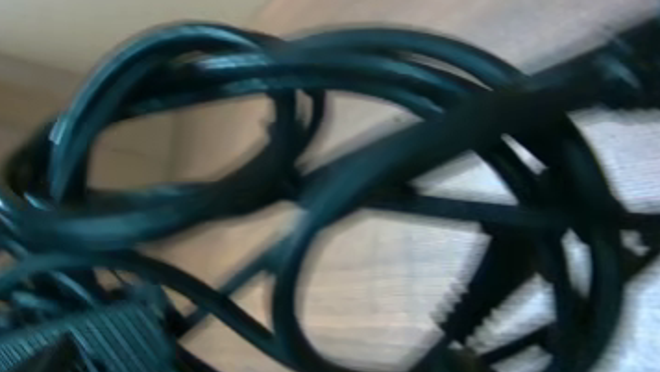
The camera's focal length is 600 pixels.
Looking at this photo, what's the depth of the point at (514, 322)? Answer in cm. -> about 32.5 centimetres
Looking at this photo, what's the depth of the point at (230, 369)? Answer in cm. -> about 63.4 centimetres
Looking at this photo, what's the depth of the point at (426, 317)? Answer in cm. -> about 38.5 centimetres
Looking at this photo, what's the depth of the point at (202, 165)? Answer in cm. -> about 83.7 centimetres
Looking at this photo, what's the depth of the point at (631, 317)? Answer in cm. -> about 27.4 centimetres
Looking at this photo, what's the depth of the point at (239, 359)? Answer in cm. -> about 61.3 centimetres
